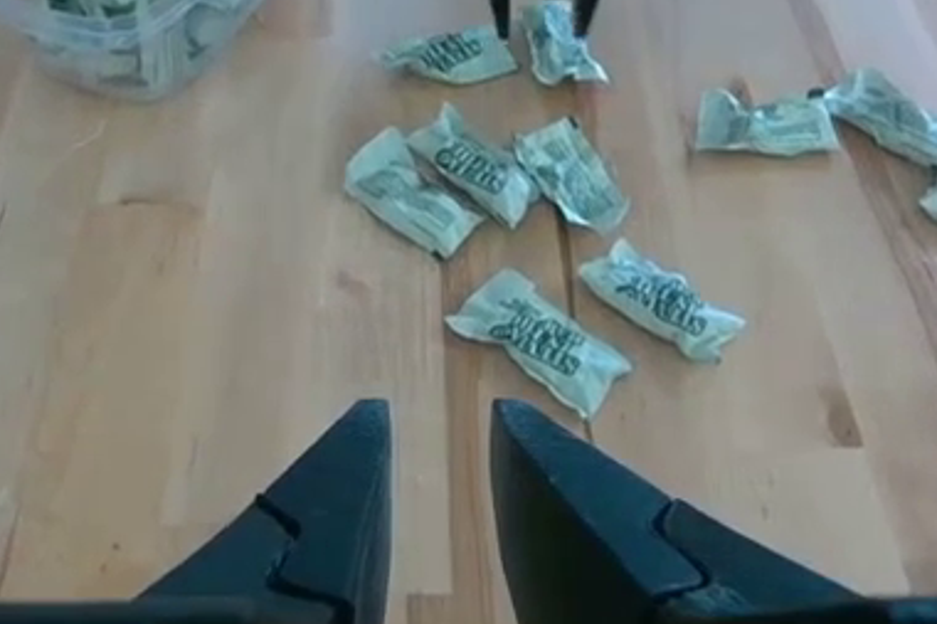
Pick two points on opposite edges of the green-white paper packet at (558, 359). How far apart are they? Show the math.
Physical size: about 5.4 cm
Edges: (477, 294), (604, 396)
Size in the image = sqrt((604 - 477)^2 + (396 - 294)^2) = 163 px
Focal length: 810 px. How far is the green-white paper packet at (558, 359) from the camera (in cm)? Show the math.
Depth = focal length * physical size / size in the image = 810 * 5.4 / 163 = 26.8 cm
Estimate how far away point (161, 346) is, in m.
0.27
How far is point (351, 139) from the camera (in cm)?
32.0
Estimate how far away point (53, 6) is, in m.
0.32
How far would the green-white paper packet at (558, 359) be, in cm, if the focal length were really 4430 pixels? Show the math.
Depth = focal length * physical size / size in the image = 4430 * 5.4 / 163 = 146.8 cm
